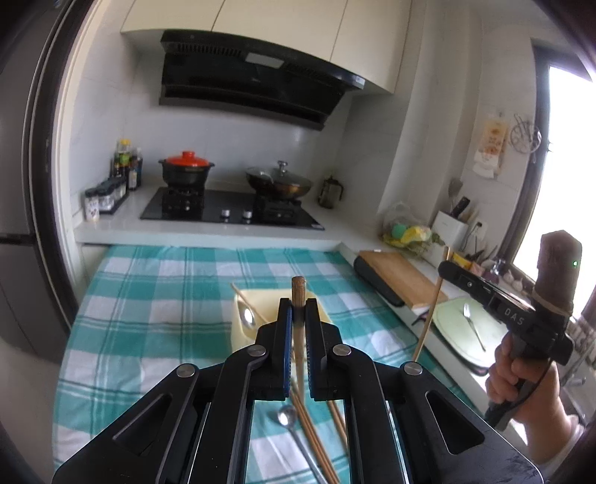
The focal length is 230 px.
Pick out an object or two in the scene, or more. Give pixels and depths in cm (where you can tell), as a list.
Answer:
- checked cloth [149, 298]: 46.4 cm
- cream utensil holder [244, 340]
- wooden chopstick [298, 293]
- wok [279, 182]: 89.1 cm
- metal spoon [288, 418]: 29.6 cm
- wooden cutting board [398, 277]: 70.7 cm

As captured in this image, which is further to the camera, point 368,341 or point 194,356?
point 368,341

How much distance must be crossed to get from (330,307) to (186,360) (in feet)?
1.314

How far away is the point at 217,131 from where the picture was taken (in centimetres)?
104.2

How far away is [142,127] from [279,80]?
720 millimetres

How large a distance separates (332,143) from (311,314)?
54.47 inches

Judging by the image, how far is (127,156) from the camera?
0.801m

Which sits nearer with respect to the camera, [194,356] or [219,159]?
[194,356]

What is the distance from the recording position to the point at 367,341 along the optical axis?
52.3 cm

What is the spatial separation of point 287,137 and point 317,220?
52.3 cm

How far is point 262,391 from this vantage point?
6.4cm

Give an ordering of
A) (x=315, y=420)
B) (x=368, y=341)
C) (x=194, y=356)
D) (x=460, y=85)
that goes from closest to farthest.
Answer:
(x=315, y=420) < (x=194, y=356) < (x=368, y=341) < (x=460, y=85)

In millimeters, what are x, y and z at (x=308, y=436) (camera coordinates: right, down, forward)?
(21, 314, 285)

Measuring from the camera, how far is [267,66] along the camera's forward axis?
783 mm

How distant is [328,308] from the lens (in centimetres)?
61.4

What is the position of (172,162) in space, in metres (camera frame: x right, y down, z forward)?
(-0.481, -0.327, 0.760)

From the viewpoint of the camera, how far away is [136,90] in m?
0.745

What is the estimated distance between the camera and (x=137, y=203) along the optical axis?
0.774m
